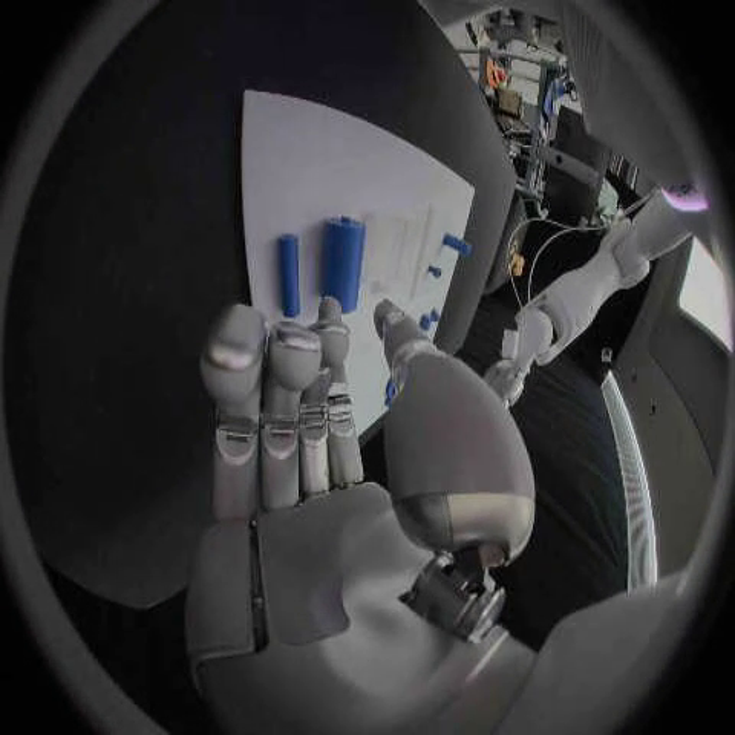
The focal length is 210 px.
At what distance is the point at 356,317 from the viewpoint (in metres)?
0.226

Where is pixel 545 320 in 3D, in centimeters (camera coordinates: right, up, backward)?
(41.0, 8.2, -34.8)

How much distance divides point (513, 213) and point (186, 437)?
176.0cm

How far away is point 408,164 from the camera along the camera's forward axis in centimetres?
16.8

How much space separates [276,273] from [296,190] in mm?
51

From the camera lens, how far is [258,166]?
9.5cm

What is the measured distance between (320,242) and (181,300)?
0.359ft

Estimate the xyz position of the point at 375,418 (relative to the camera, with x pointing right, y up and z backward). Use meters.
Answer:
(0.029, -0.085, -0.417)

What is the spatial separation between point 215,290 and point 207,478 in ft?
0.543

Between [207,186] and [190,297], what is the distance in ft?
0.192

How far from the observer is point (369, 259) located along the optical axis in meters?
0.198

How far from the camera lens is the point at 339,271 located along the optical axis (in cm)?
14.7

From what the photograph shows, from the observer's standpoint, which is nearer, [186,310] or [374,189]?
[186,310]

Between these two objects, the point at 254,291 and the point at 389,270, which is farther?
the point at 389,270

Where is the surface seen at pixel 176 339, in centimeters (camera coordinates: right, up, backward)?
(-12.9, 1.5, -11.0)

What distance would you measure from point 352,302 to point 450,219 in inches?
9.02

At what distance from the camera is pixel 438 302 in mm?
383

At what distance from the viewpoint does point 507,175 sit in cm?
37.6

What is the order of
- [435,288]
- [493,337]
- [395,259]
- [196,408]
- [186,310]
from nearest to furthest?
[186,310], [196,408], [395,259], [435,288], [493,337]

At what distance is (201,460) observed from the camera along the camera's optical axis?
0.162m

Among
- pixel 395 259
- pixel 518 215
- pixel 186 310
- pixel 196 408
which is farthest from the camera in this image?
pixel 518 215

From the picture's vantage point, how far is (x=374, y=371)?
1.039 ft

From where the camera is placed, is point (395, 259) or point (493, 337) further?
point (493, 337)
